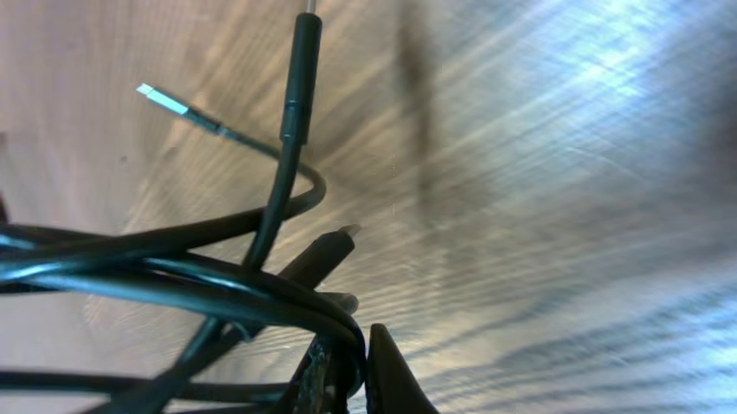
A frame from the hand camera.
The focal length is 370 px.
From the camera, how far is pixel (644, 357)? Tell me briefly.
Pixel (644, 357) is at a depth of 4.0 in.
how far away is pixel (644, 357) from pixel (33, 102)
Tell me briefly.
The real-world distance between pixel (33, 102) and pixel (644, 357) is approximately 25.4 in.
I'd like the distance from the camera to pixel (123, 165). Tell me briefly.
The camera sees pixel (123, 165) at a depth of 12.6 in.
